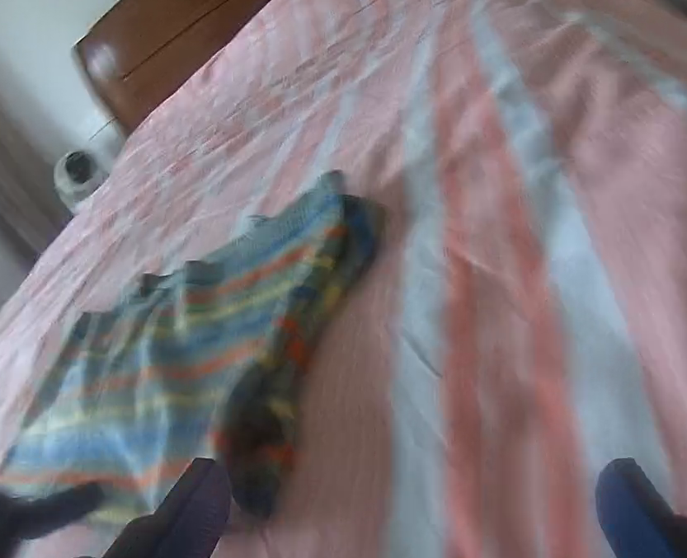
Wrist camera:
Relative to the camera, point (x=411, y=245) sits at a depth of 304 mm.
Of point (x=412, y=258) and point (x=329, y=13), the more remote from the camera is point (x=329, y=13).
Point (x=326, y=415) is at a depth of 238 mm.
From where the picture was taken, point (x=467, y=77) is about 439 mm away.
In the comparison between point (x=328, y=522) and point (x=63, y=94), the closer to the camera is point (x=328, y=522).
The straight-line distance between point (x=326, y=415) and point (x=63, y=94) is 2467 mm.
The actual distance between point (x=467, y=77) and point (x=411, y=245) is close to 228 mm.
